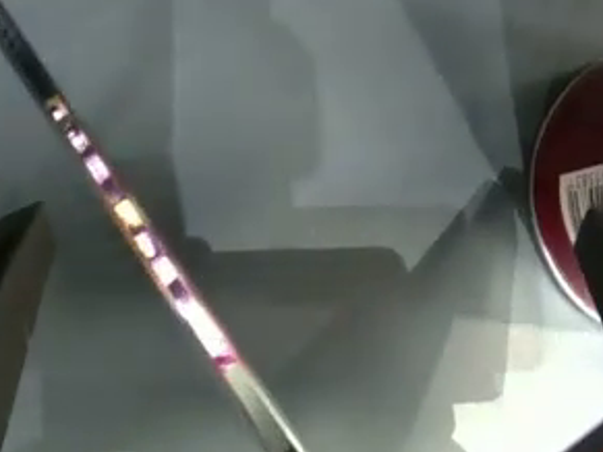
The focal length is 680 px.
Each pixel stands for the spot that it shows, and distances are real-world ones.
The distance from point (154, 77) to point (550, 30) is 9 cm.
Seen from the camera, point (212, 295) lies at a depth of 15 cm.
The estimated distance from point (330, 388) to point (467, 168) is 6 cm.
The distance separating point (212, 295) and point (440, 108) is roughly 7 cm.
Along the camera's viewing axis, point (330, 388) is 15 cm out.
